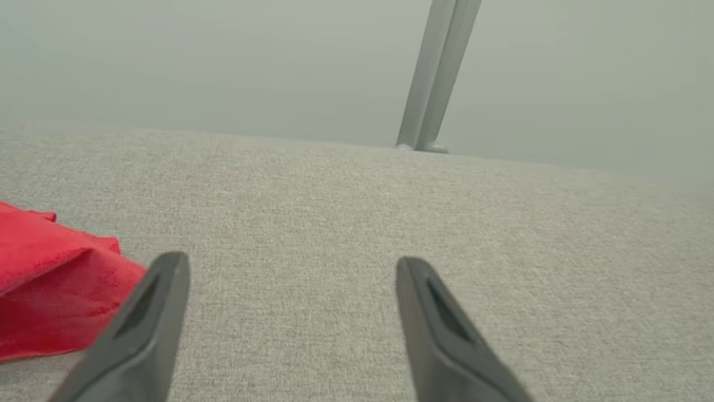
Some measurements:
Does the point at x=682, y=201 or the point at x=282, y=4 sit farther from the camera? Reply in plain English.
the point at x=282, y=4
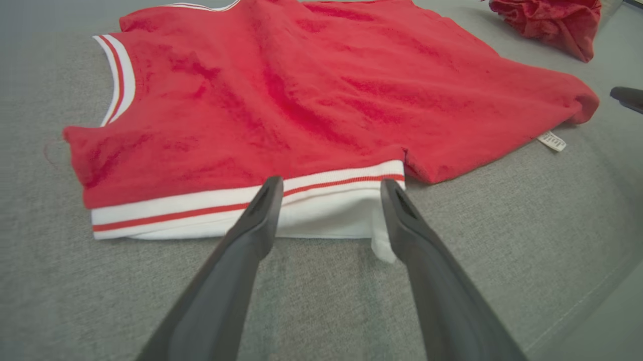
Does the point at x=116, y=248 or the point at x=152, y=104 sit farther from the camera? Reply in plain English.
the point at x=152, y=104
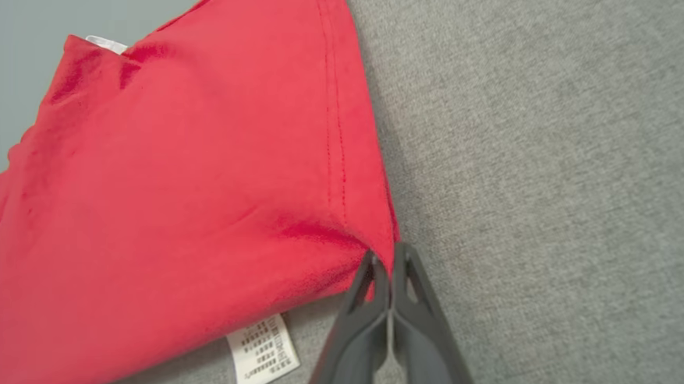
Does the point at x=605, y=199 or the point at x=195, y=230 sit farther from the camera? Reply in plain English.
the point at x=195, y=230
